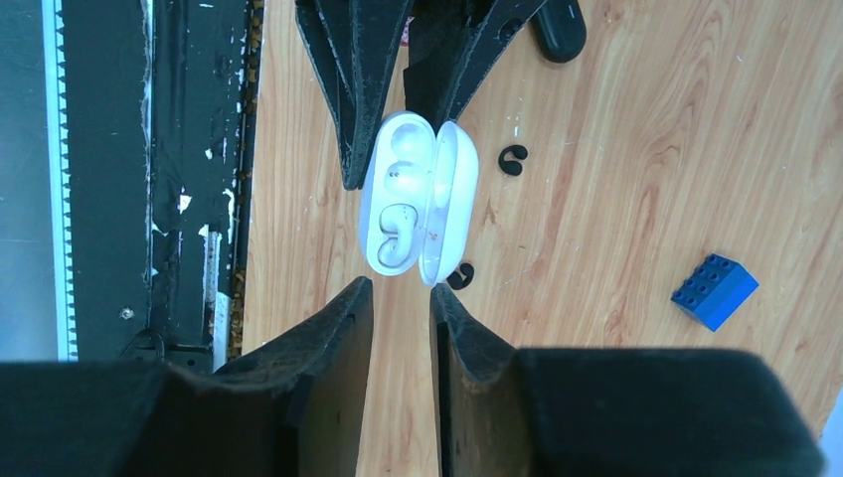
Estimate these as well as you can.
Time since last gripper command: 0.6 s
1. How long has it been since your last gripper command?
It has been 0.6 s since my last gripper command.
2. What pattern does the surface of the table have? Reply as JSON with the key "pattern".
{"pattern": "wood grain"}
3. Would the blue block at (x=715, y=290) make it through a 10 centimetres-wide passage?
yes
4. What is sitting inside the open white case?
A single white earbud is in the open white case.
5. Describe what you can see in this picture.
An open white earbud case is held between black gripper fingers above a wooden table, with small black curved pieces and a blue studded block lying on the table.
6. Teleop here, how wide is the object at (x=447, y=190) so I can set the jaws? In cm, please. Just the number.
4.4
